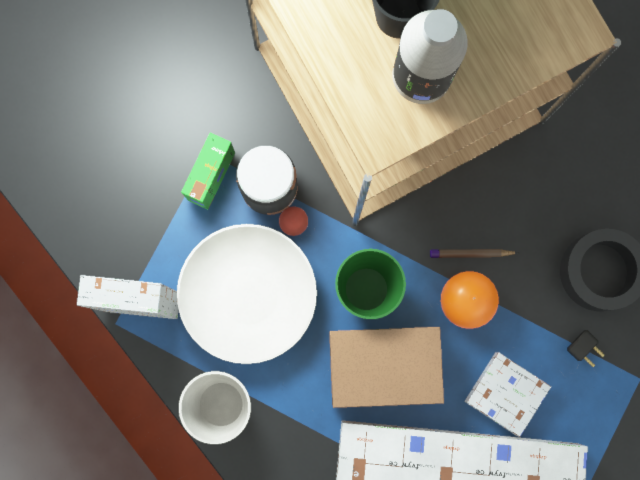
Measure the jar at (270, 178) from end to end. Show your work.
True size ≈ 7.7 cm
Edges: (241, 193), (294, 166)
Apparent size = √((294 - 241)² + (193 - 166)²) = 59 px
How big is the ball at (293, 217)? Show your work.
True size ≈ 3.8 cm
Edges: (293, 207), (293, 235)
Apparent size = 235 - 207 = 28 px
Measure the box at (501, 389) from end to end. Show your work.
True size ≈ 8.7 cm
Edges: (480, 376), (535, 411)
Apparent size = √((535 - 480)² + (411 - 376)²) = 65 px
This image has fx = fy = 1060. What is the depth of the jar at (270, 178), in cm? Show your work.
Distance = focal length × true size / apparent size = 1060 × 7.7 / 59 = 138.3 cm
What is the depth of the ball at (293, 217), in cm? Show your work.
Distance = focal length × true size / apparent size = 1060 × 3.8 / 28 = 143.9 cm
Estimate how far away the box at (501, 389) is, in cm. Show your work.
Distance = focal length × true size / apparent size = 1060 × 8.7 / 65 = 141.9 cm
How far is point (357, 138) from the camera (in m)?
1.10
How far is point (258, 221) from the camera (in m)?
1.47
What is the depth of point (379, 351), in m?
1.37
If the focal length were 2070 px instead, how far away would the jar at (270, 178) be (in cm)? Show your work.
Distance = focal length × true size / apparent size = 2070 × 7.7 / 59 = 270.2 cm
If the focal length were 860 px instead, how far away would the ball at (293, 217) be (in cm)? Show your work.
Distance = focal length × true size / apparent size = 860 × 3.8 / 28 = 116.7 cm
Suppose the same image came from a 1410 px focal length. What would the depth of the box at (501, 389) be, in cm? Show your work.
Distance = focal length × true size / apparent size = 1410 × 8.7 / 65 = 188.7 cm
